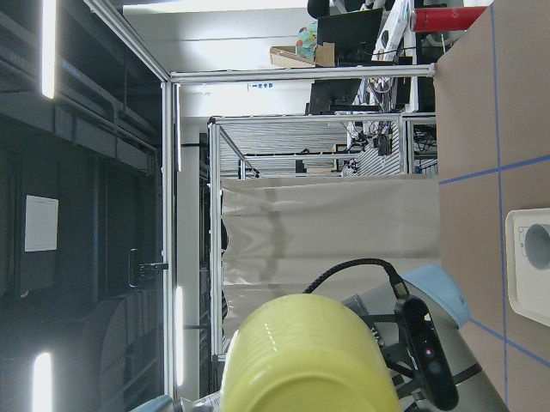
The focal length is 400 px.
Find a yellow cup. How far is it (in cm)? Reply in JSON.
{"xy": [302, 355], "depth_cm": 17.6}
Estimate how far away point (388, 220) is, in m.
1.90
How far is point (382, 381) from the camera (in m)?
0.18
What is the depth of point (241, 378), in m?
0.18
